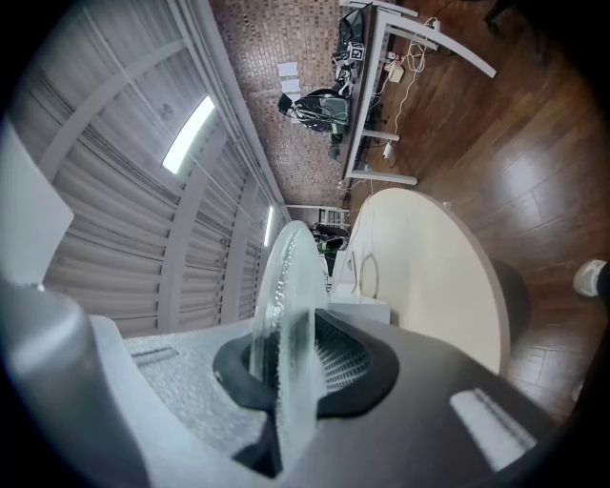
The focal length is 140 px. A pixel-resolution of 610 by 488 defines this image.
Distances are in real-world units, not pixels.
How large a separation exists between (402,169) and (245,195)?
3.21 m

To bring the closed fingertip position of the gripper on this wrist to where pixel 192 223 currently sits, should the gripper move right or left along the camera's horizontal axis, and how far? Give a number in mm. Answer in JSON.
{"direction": "left", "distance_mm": 1511}

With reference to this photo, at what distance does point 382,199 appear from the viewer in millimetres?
378

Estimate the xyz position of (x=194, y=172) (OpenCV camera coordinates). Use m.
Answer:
(-1.715, -1.034, 1.695)

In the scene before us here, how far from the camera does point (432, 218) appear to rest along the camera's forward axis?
18.3 cm

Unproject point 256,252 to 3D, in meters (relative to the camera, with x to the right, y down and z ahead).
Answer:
(-1.650, 0.348, 4.345)

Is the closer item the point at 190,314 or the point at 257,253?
the point at 190,314

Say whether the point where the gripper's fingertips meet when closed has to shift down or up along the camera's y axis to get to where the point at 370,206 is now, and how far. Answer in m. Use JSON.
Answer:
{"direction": "up", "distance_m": 0.177}

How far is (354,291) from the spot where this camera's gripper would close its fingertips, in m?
0.58

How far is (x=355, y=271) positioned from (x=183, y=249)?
1.95 metres

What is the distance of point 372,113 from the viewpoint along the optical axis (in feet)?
5.64

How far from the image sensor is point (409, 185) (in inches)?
47.73

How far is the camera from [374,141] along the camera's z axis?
6.447 ft

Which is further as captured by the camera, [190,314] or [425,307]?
[190,314]

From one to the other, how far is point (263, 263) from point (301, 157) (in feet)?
10.92

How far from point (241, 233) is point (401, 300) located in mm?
3226

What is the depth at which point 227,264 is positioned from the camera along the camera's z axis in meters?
2.81

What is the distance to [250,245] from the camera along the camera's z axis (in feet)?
12.78

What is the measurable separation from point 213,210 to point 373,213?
279.3 centimetres

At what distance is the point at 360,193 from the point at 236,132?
9.103 feet

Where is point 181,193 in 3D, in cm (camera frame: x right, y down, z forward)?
(-181.5, -66.9, 158.9)

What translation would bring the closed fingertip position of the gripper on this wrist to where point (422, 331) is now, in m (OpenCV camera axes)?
(0.188, 0.092, 0.065)

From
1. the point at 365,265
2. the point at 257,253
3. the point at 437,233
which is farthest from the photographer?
the point at 257,253

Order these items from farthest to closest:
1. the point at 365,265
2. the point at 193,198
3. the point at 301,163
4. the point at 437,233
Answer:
the point at 301,163 > the point at 193,198 > the point at 365,265 > the point at 437,233

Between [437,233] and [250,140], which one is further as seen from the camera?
[250,140]

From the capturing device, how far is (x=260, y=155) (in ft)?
9.91

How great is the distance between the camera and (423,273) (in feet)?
0.65
